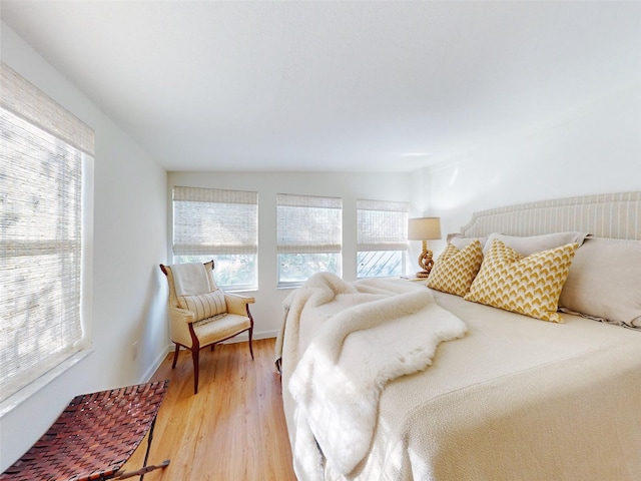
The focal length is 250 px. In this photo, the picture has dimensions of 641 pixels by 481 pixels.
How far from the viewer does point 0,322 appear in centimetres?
98

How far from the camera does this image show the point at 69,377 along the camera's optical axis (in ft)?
4.23

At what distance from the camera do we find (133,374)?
79.4 inches

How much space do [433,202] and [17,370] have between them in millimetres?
3860

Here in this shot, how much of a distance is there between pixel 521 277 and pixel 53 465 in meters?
2.44

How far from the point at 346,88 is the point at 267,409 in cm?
232

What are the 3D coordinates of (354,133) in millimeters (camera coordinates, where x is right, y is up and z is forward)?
(297, 944, 2191)

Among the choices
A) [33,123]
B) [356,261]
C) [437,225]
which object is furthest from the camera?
[356,261]

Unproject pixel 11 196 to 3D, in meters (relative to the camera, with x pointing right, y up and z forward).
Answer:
(-1.28, 0.18, 1.03)

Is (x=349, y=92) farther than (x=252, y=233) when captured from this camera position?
No

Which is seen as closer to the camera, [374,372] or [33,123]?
[374,372]

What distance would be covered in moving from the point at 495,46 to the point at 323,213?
2.49m

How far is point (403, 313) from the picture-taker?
1.32 m

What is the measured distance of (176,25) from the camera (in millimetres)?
1010

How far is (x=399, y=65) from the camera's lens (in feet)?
4.39

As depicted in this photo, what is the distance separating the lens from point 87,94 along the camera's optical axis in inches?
57.1

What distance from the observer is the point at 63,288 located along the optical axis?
1312mm

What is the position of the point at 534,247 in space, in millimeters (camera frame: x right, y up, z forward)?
(1528, -47, 1769)

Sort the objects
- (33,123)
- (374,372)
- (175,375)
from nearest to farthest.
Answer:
1. (374,372)
2. (33,123)
3. (175,375)

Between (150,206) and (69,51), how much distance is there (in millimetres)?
1535

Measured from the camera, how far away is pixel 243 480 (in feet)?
4.39

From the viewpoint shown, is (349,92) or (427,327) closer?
(427,327)

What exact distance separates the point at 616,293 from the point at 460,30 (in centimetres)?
158
